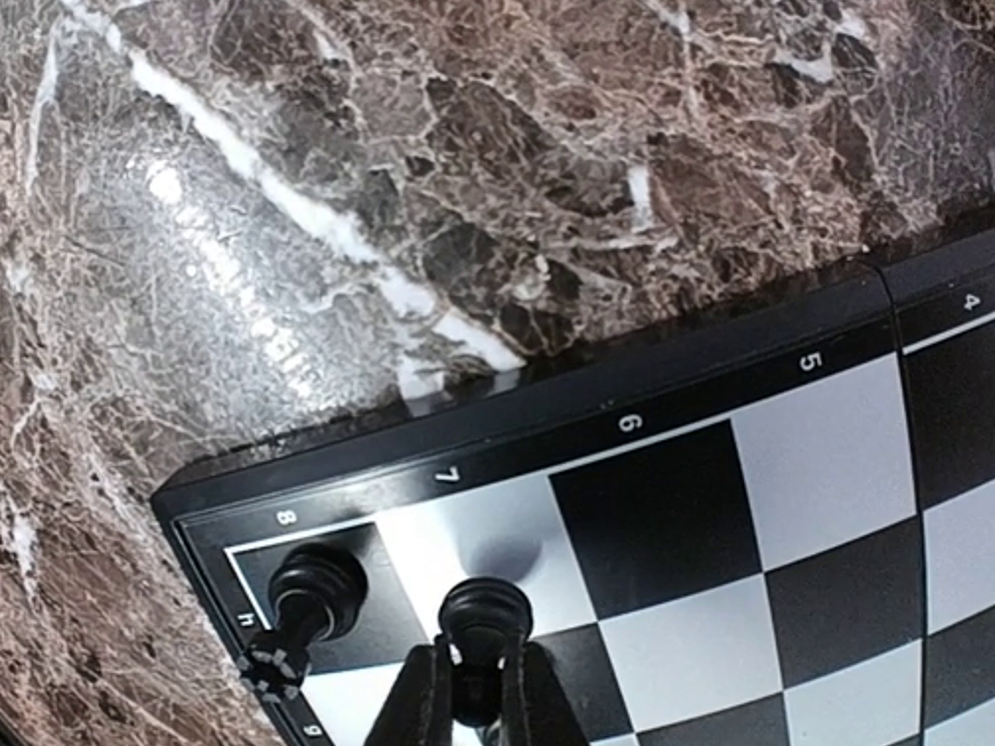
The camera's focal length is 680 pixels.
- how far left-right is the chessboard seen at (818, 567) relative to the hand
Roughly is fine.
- Right: 6 centimeters
